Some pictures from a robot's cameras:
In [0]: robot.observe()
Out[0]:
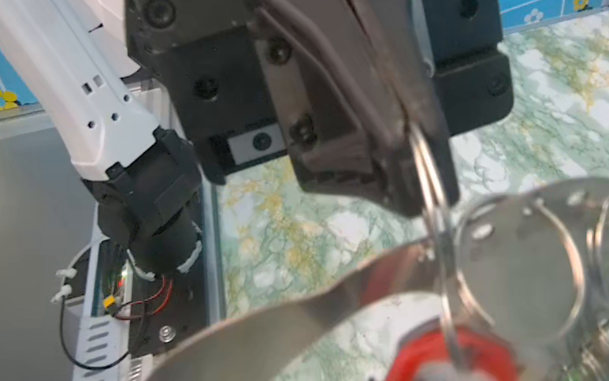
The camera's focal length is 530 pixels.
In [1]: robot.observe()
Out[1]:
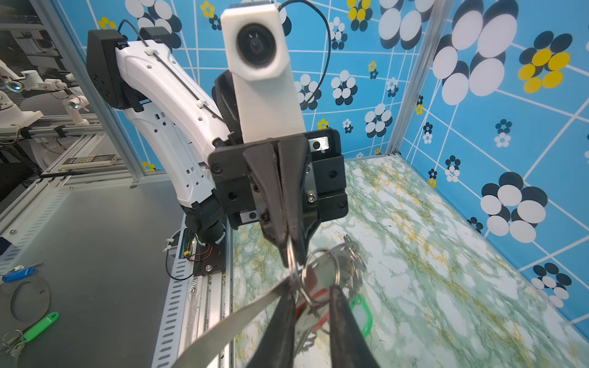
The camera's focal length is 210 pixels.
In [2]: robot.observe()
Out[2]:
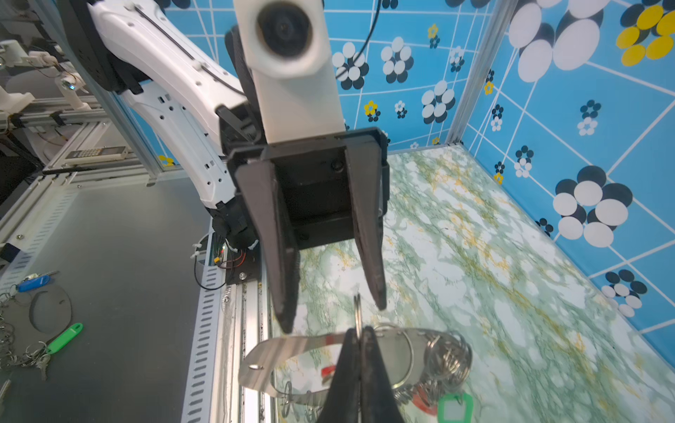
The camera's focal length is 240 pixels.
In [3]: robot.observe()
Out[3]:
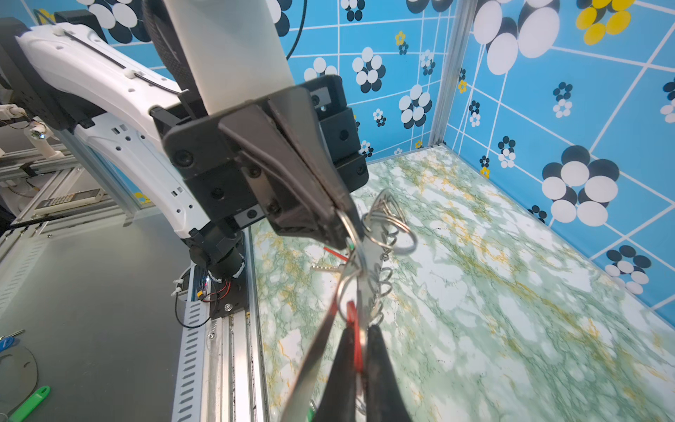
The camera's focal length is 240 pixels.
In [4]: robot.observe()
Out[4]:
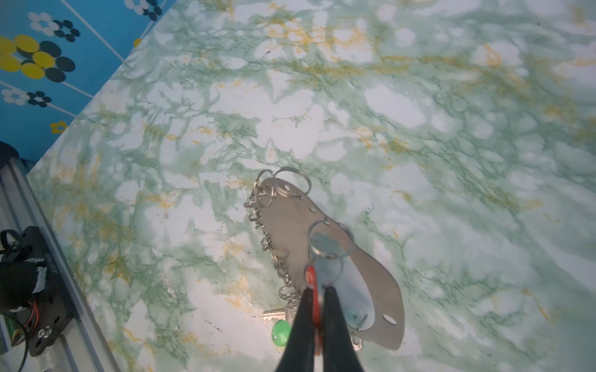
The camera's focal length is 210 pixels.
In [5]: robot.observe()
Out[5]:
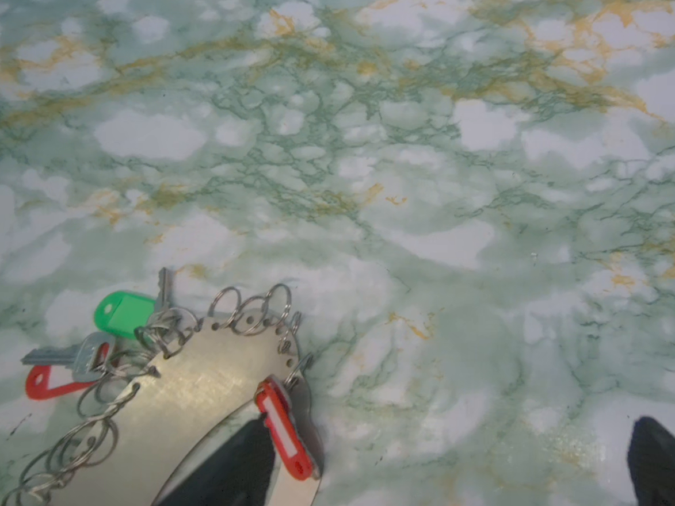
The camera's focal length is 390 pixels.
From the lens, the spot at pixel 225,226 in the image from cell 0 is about 61.7 cm away.
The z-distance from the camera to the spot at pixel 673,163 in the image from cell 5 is 19.9 cm.
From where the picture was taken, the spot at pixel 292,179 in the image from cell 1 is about 11.7 cm away.
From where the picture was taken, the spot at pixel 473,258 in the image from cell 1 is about 56.2 cm away.
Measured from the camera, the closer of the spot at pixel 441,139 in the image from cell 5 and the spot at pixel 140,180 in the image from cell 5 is the spot at pixel 441,139 in the image from cell 5.
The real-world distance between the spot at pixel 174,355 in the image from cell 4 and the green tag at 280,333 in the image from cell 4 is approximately 13.9 cm.
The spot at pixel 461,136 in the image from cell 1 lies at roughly 68.2 cm from the camera.
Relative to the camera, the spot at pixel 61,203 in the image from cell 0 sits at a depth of 67.7 cm.
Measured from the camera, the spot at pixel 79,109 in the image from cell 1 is 87.5 cm away.
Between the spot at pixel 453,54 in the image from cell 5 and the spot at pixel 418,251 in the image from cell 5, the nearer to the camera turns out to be the spot at pixel 418,251 in the image from cell 5.
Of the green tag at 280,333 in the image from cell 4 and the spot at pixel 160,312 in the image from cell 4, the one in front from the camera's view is the green tag at 280,333 in the image from cell 4.
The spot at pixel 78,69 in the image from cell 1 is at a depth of 50.3 cm.
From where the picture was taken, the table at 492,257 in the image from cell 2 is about 57.7 cm away.
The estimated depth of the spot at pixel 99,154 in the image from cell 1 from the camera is 76.3 cm.
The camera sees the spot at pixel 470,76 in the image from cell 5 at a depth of 26.5 cm.
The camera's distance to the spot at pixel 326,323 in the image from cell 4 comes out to 7.1 cm.
